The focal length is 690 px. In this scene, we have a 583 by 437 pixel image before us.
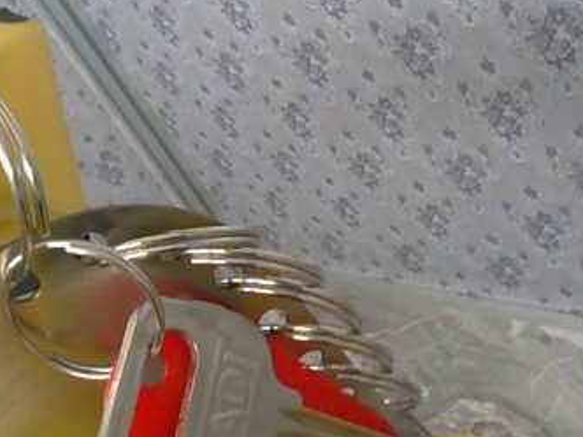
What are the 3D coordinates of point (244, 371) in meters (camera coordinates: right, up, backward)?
(-0.006, -0.018, -0.081)

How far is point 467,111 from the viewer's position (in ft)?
1.859

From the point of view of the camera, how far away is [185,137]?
87.3cm

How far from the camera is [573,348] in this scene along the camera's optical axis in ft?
2.058

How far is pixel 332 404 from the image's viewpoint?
3.60 inches

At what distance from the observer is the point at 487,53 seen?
0.513 m

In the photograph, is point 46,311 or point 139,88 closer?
point 46,311

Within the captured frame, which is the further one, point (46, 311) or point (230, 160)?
point (230, 160)

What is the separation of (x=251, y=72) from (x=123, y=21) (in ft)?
0.573

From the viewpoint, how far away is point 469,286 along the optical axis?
2.438ft

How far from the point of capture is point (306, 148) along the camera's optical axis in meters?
0.735

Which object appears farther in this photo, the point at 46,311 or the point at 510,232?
the point at 510,232

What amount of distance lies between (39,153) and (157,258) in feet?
0.079

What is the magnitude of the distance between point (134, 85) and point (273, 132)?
0.207 m

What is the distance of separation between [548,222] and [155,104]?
49.1 cm

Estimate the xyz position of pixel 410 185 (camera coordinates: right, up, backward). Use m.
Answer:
(0.117, 0.033, -0.678)

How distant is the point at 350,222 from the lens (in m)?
0.789
